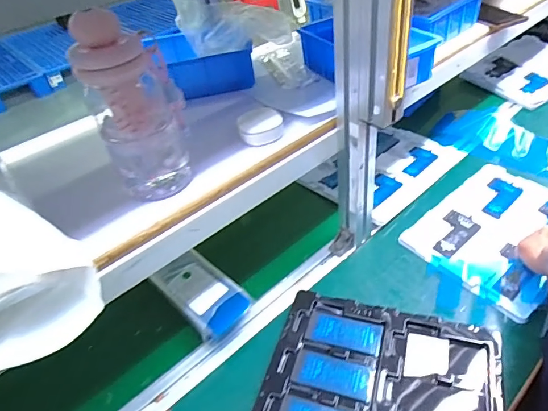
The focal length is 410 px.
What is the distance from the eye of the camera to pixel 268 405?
1.617ft

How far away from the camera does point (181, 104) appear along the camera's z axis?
470 mm

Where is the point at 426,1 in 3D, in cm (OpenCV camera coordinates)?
(28.2, -37.6, 71.3)

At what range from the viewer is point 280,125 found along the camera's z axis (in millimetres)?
526

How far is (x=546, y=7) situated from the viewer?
1004 millimetres

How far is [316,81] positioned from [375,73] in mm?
208

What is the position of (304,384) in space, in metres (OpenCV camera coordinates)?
(0.040, 0.220, 0.506)

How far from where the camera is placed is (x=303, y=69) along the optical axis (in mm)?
674

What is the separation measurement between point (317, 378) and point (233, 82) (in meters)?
0.446

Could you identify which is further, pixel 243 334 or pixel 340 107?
pixel 243 334

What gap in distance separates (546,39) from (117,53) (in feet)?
4.071

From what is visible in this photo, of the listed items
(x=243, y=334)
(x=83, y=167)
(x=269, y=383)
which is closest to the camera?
(x=269, y=383)

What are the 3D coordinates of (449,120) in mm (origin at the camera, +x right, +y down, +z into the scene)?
(440, -213, 968)

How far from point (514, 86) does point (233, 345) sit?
3.016 feet

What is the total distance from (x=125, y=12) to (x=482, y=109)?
801 mm

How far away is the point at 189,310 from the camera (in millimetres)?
569

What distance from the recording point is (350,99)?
0.504m

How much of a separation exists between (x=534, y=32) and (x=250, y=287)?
1.153 meters

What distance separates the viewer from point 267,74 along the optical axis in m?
0.678

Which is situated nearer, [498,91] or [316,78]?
[316,78]

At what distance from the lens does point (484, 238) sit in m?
0.648

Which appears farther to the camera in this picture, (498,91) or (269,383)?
(498,91)

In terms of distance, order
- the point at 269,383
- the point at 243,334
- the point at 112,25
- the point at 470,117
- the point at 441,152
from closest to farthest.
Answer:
the point at 112,25 → the point at 269,383 → the point at 243,334 → the point at 441,152 → the point at 470,117
